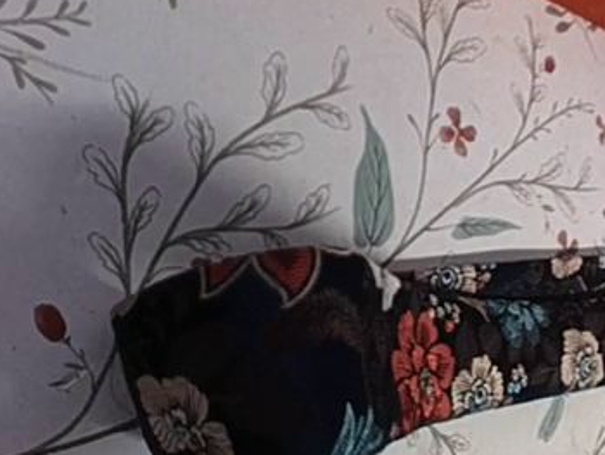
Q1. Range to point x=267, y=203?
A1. 0.133 m

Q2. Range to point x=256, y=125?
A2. 0.133 m

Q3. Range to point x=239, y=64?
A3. 0.132 m

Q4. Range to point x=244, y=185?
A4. 0.131 m

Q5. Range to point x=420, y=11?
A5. 0.161 m

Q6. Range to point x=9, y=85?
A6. 0.106 m

